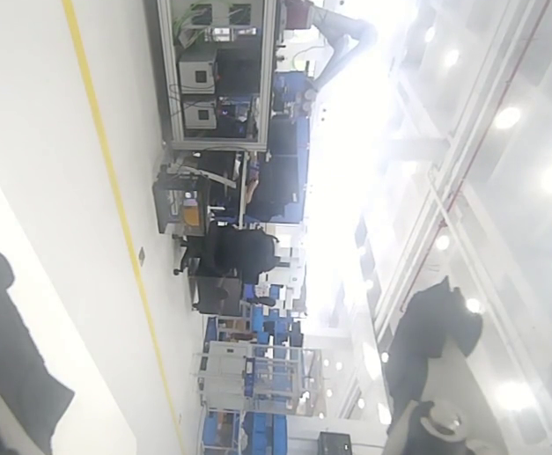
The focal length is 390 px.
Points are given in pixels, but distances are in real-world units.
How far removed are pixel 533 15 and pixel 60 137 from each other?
5.642 m

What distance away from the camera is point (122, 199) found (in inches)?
94.43

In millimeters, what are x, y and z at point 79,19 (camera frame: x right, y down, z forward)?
(-910, -922, 1804)

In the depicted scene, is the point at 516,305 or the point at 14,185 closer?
the point at 14,185

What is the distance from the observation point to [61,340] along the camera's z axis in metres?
0.513

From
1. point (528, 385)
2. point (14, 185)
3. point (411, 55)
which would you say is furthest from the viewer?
point (411, 55)

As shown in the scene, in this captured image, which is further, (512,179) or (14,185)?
(512,179)

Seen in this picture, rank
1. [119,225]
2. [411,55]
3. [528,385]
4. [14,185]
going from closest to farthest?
[14,185]
[119,225]
[528,385]
[411,55]

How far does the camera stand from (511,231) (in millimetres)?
5343

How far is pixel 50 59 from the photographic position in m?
1.562

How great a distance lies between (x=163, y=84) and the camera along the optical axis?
3.178 m

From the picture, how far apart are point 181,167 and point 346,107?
392.9 centimetres

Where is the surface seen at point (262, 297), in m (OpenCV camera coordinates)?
(-0.259, 1.108, 5.920)

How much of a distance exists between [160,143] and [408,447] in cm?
340.2

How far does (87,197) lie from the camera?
1913 millimetres

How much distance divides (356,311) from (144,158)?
5.048 metres

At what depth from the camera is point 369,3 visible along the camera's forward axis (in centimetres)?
649.7

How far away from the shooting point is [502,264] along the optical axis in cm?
537.0

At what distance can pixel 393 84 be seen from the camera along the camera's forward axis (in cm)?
713.1

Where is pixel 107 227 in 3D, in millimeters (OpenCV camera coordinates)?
(-997, 12, 2176)

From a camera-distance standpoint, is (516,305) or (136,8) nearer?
(136,8)

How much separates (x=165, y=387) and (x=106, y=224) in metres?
2.119

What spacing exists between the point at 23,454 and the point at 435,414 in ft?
0.285
